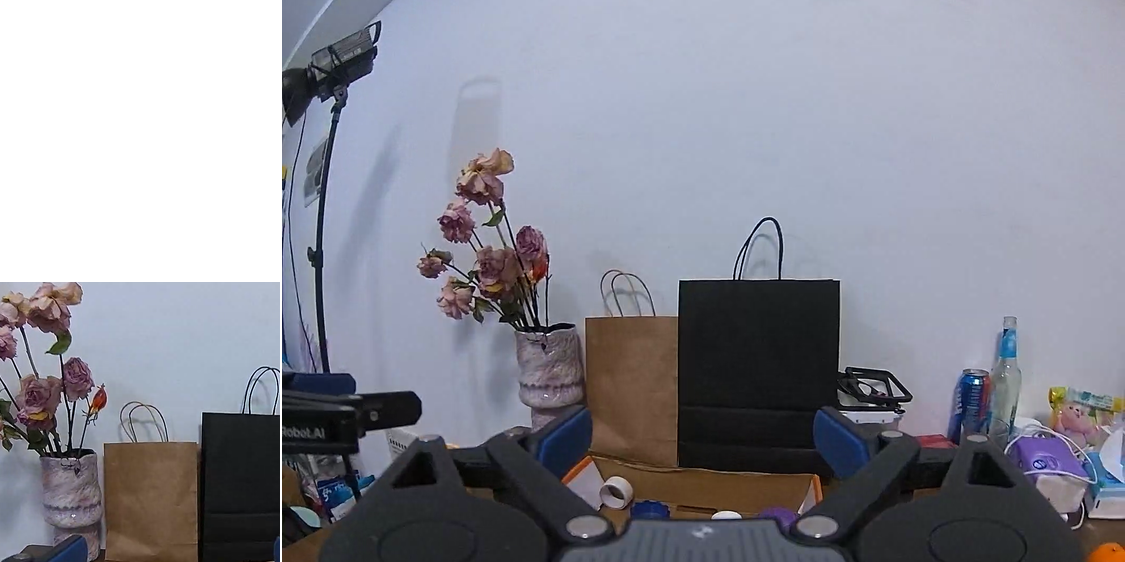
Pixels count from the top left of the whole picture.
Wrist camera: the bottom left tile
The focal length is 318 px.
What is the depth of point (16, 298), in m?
0.455
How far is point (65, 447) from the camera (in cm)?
71.7
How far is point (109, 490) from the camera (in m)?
0.695
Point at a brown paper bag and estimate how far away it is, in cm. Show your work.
Position in the image: (150, 501)
Opposite edges: (104, 484), (196, 484)
Apparent size = 196 - 104 = 92 px
True size ≈ 20.6 cm
Distance from the camera = focal length × true size / apparent size = 318 × 20.6 / 92 = 71.2 cm
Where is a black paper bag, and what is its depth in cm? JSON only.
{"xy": [262, 488], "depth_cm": 62.9}
